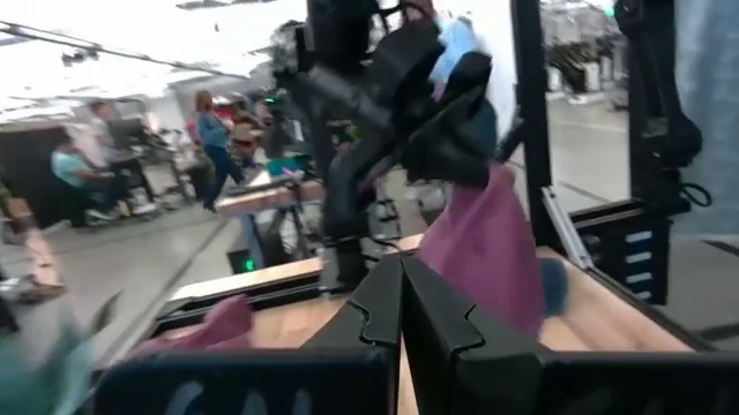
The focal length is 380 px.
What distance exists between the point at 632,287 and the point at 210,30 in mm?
4930

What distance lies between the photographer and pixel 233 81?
14.955 feet

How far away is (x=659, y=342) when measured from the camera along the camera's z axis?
421 mm

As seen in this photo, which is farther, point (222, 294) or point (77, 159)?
point (77, 159)

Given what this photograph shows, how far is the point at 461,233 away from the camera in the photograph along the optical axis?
0.915 feet

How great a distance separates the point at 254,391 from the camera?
1.38 inches

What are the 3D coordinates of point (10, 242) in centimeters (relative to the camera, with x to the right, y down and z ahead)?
(-397.0, 35.4, 406.8)

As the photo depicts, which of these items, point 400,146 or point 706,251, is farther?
point 706,251

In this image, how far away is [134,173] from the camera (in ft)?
15.561

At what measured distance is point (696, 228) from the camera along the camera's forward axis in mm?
2175

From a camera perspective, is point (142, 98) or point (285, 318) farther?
point (142, 98)

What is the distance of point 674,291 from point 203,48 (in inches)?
193.76

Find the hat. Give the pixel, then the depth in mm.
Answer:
(491, 249), 272 mm

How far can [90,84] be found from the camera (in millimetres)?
4411

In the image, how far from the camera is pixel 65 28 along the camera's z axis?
4.194 m

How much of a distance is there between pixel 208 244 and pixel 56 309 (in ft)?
4.429

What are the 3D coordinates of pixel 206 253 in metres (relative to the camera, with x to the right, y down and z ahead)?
(-1.677, 0.429, 3.761)

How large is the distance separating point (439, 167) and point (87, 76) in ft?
18.234
